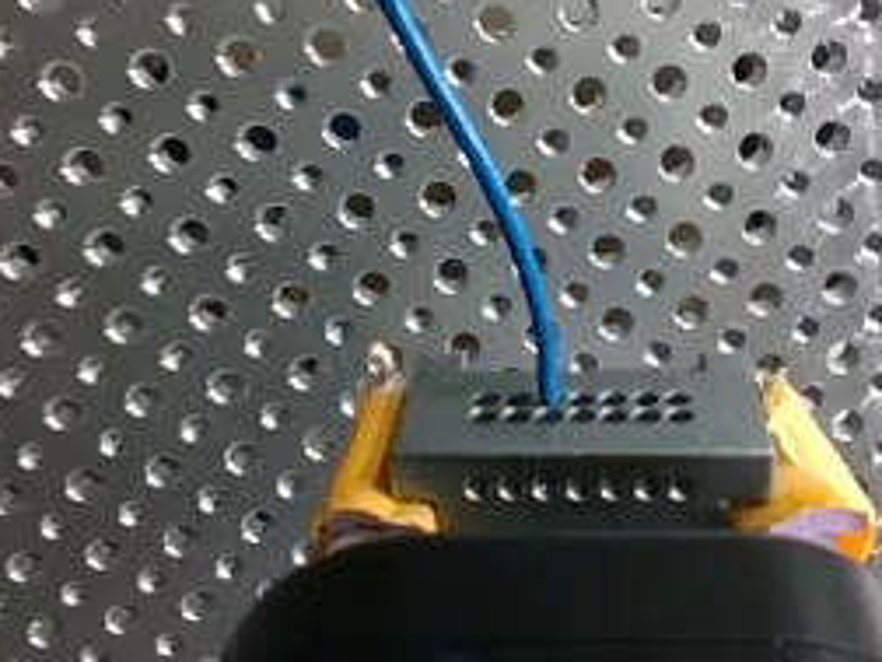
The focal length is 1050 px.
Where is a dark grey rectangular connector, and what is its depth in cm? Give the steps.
Pixel: (649, 453)
Endpoints: (397, 444), (771, 448)
Span in the image = sqrt((771 - 397)**2 + (448 - 444)**2) = 374 px
Physical span ~ 4.4 cm
Depth = focal length * physical span / span in the image = 1050 * 4.4 / 374 = 12.4 cm
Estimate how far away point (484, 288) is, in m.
0.268
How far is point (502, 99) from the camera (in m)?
0.260
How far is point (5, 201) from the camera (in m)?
0.249
